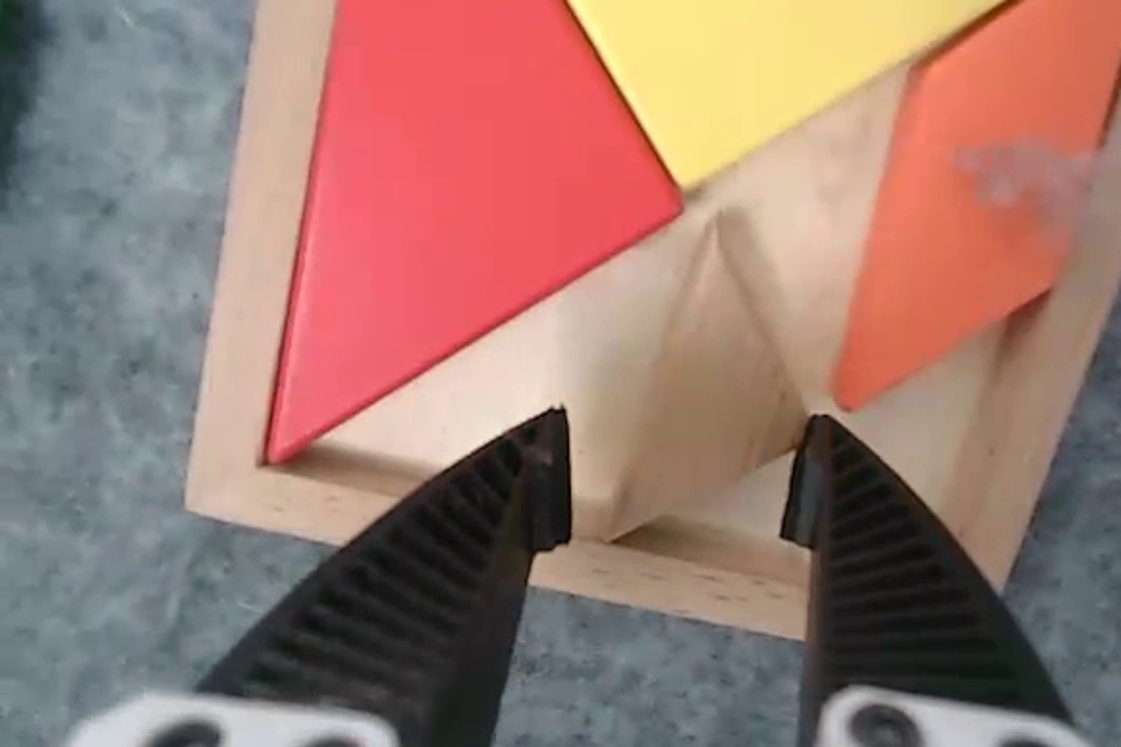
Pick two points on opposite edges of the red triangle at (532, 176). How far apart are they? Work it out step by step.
Real size ≈ 4.9 cm
Edge pixels: (316, 140), (679, 201)
Size in pixels = √((679 - 316)² + (201 - 140)²) = 368 px
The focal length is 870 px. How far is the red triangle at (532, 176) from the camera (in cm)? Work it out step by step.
Distance from the camera = focal length × real size / size in pixels = 870 × 4.9 / 368 = 11.6 cm
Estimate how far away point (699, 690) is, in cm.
14.5
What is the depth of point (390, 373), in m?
0.123
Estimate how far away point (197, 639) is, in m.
0.144
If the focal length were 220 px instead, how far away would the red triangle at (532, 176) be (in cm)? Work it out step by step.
Distance from the camera = focal length × real size / size in pixels = 220 × 4.9 / 368 = 2.9 cm
